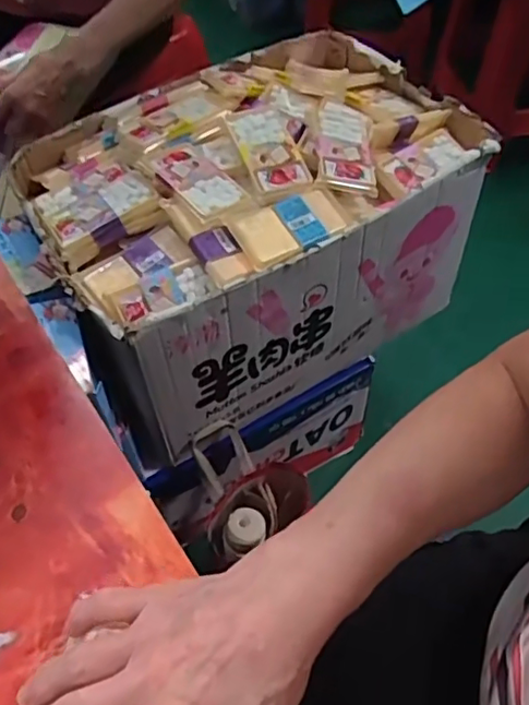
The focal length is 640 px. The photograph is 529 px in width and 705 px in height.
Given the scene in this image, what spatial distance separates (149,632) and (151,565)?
7.1 cm

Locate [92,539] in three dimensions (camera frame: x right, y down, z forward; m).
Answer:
(-0.108, 0.117, 0.396)

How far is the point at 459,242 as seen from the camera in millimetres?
933

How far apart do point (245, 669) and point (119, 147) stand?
68.4 cm

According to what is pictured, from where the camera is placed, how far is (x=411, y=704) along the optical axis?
483mm

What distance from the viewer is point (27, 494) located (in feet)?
1.36

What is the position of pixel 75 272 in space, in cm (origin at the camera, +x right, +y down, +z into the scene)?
(-21.8, -9.2, 73.9)

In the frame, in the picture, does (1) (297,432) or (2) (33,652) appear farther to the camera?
(1) (297,432)

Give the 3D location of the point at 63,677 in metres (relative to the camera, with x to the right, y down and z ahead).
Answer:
(-0.100, 0.162, 0.314)

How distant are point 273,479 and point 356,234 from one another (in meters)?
0.38

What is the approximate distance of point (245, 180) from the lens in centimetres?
77.0

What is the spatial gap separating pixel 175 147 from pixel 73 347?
0.889ft

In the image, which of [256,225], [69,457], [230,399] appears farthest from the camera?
[230,399]

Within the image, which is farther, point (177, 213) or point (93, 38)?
point (93, 38)

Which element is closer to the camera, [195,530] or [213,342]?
[213,342]

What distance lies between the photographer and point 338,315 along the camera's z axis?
0.86m

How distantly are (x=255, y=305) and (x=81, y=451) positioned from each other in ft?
1.10

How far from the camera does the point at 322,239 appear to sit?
0.73 meters

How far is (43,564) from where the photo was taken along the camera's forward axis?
0.39 metres

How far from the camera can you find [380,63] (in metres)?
0.93

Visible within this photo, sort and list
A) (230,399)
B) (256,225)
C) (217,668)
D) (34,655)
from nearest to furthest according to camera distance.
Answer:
(217,668)
(34,655)
(256,225)
(230,399)

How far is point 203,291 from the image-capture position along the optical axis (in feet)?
2.35

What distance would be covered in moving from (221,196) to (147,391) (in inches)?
9.49
